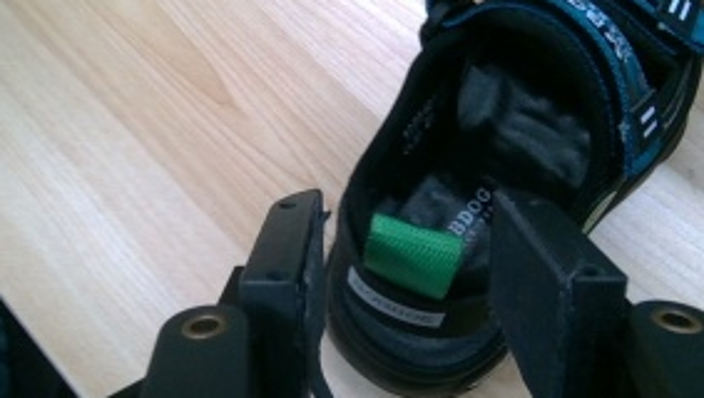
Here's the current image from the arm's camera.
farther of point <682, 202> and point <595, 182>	Point <682, 202>.
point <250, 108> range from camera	23.0 cm.
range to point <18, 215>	23.0 cm.
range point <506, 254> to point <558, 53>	6.2 cm.
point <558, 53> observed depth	12.9 cm.
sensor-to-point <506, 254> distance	9.3 cm.
